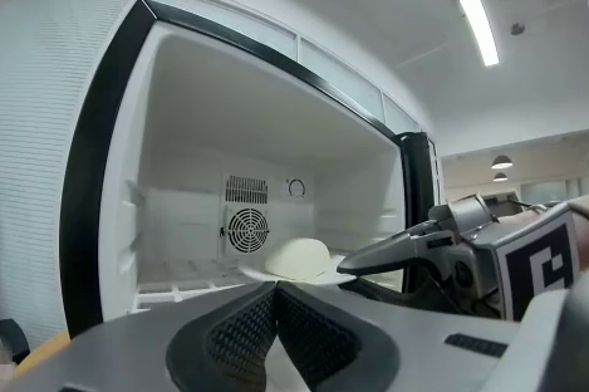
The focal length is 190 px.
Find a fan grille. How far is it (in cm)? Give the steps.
Position in the image: (246, 225)
Edges: (248, 209), (248, 253)
Span in the image = 253 - 209 = 44 px
Actual span ≈ 7.7 cm
Distance = focal length · actual span / span in the image = 190 · 7.7 / 44 = 33.2 cm
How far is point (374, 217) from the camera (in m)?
0.308
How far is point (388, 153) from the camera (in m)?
0.293
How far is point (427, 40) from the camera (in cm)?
164.6
